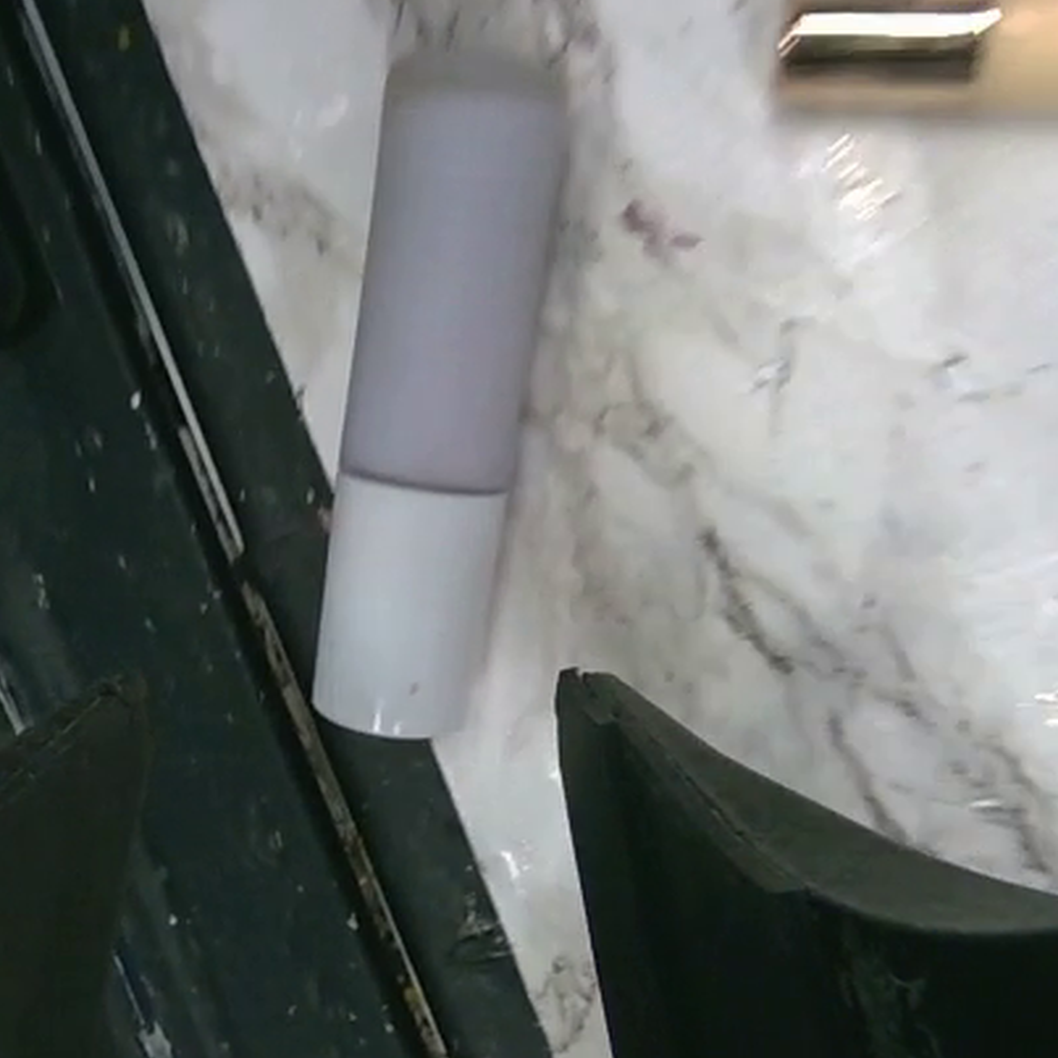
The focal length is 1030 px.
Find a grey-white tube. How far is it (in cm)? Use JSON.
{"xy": [439, 374], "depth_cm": 18.1}
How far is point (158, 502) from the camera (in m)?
0.227
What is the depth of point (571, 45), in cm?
18.4
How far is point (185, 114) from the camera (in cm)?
21.3
